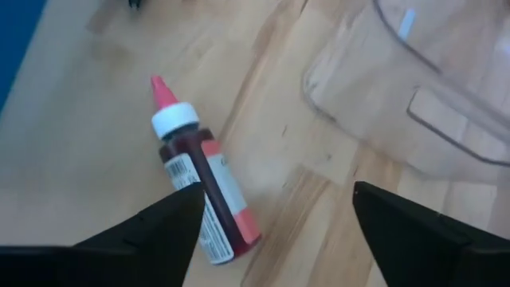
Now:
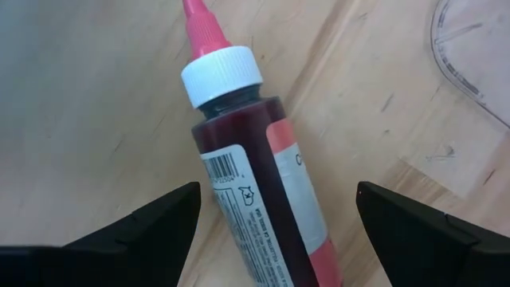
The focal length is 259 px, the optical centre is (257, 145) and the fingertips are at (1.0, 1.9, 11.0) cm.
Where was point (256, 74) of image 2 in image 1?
[194, 116]
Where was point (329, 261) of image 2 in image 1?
[248, 221]
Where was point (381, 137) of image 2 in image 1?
[283, 150]
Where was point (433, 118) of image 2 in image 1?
[313, 137]
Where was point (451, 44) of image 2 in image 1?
[315, 95]
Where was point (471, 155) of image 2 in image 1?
[341, 158]
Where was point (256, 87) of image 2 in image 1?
[195, 123]
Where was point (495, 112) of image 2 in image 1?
[349, 131]
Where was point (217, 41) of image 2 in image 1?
[172, 101]
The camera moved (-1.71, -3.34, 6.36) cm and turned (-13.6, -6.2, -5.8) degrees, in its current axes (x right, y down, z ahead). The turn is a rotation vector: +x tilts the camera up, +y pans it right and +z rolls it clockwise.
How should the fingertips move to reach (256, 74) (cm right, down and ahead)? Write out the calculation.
Match in image 1: (194, 116)
Lens distortion: small
With the camera's turn undone = (194, 116) rotated by (13.6, 6.2, 5.8) degrees = (227, 47)
Disparity in x = 227 − 256 = -29 px
Pixels from centre = 227 − 257 = -30 px
Depth = (focal length × move right − pixels from centre × move ahead) / disparity = (259 × (-1.71) − (-30) × 6.36) / (-29) = (-442.89 − (-190.8)) / (-29) = -252.09 / (-29) = 8.7 cm
Right of the camera = (x − centre x) × depth / focal length = (256 − 257) × 8.7 / 259 = 0.0 cm
Down from the camera = (y − centre y) × depth / focal length = (74 − 145) × 8.7 / 259 = -2.4 cm
Offset = (right, down, depth) − fingertips = (0.0, -2.4, 8.7) − (1.0, 1.9, 11.0) = (-1.0, -4.3, -2.3) cm
Between the fingers? no
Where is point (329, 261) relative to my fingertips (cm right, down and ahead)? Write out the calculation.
Match in image 1: (248, 221)
Lens distortion: small
With the camera's turn undone = (248, 221) rotated by (13.6, 6.2, 5.8) degrees = (272, 158)
Disparity in y = 158 − 261 = -103 px
Pixels from centre = 158 − 145 = 13 px
Depth = (focal length × move down − pixels from centre × move ahead) / disparity = (259 × (-3.34) − 13 × 6.36) / (-103) = (-865.06 − 82.68) / (-103) = -947.74 / (-103) = 9.2 cm
Right of the camera = (x − centre x) × depth / focal length = (329 − 257) × 9.2 / 259 = 2.6 cm
Down from the camera = (y − centre y) × depth / focal length = (261 − 145) × 9.2 / 259 = 4.1 cm
Offset = (right, down, depth) − fingertips = (2.6, 4.1, 9.2) − (1.0, 1.9, 11.0) = (1.6, 2.2, -1.8) cm
Between the fingers? maybe
